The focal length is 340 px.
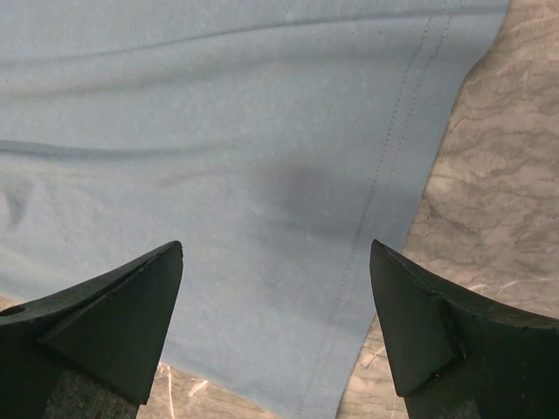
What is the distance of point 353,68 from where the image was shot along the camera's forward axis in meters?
0.16

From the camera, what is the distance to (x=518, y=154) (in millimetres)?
154

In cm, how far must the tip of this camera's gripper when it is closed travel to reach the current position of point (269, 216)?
4.7

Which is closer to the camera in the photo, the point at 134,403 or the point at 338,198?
the point at 134,403

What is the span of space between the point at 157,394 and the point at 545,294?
0.915 feet

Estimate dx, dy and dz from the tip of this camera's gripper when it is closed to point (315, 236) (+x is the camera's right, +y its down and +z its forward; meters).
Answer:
(0.022, -0.002, 0.043)

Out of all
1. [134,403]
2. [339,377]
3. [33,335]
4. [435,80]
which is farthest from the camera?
[339,377]

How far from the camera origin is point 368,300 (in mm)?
199

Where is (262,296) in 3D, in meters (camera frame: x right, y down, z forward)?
(-0.015, 0.056, 0.215)

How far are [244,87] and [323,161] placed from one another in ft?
0.18

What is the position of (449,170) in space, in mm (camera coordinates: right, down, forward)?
(78, -18, 163)

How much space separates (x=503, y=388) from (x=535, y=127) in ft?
0.43

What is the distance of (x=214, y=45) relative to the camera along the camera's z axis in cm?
16.8

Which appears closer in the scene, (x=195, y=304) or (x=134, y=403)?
(x=134, y=403)

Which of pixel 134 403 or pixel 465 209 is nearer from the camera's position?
pixel 134 403

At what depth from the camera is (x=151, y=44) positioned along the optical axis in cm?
17.5

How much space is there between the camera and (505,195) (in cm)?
16.1

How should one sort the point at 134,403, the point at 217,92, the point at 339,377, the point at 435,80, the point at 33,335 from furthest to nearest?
the point at 339,377 → the point at 217,92 → the point at 435,80 → the point at 134,403 → the point at 33,335

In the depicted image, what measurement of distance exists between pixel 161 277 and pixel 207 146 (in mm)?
87

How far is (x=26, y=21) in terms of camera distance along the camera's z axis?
0.19 metres

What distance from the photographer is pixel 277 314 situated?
21.8 centimetres

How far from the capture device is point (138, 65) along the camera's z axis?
0.592 feet

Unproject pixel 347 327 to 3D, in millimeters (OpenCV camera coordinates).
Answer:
(37, 73, 209)

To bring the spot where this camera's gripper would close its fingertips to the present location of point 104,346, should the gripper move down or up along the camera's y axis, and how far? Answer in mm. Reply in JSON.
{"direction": "down", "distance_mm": 17}

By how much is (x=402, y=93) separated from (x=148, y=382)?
15.4 centimetres

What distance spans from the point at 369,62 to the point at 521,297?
14.2 cm

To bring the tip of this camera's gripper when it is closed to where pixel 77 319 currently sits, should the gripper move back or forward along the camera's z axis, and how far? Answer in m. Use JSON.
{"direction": "back", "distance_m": 0.074}
